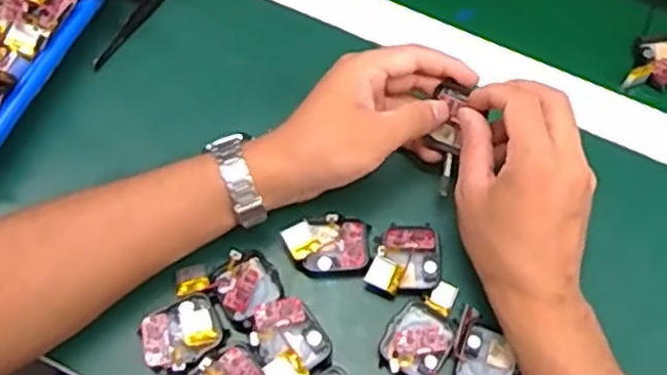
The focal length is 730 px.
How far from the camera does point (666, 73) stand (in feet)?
1.71

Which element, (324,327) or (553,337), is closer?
(553,337)

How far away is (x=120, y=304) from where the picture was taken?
442 mm

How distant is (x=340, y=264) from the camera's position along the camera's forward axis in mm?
460

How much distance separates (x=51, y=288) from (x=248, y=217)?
11.3 cm

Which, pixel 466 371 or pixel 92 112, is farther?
pixel 92 112

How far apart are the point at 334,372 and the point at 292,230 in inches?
3.50

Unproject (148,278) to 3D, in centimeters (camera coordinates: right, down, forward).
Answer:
(-11.0, 5.4, 43.8)

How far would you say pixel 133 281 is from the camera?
17.03 inches

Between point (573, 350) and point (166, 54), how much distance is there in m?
0.34

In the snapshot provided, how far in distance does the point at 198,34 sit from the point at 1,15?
0.444ft

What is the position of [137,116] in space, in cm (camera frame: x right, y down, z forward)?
(-14.0, -5.1, 52.1)

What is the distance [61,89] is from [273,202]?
7.31 inches

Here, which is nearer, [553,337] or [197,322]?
[553,337]

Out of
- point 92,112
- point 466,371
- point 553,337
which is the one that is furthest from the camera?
point 92,112

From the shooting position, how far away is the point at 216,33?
0.55m

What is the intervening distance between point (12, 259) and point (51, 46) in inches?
6.47

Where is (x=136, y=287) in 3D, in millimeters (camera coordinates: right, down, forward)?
(-117, 59, 440)

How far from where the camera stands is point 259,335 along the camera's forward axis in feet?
1.42

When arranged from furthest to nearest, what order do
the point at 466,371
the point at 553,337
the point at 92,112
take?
1. the point at 92,112
2. the point at 466,371
3. the point at 553,337

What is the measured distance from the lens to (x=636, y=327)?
0.45 meters

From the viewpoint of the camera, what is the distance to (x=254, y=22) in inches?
21.66

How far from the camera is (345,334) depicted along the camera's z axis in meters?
0.45
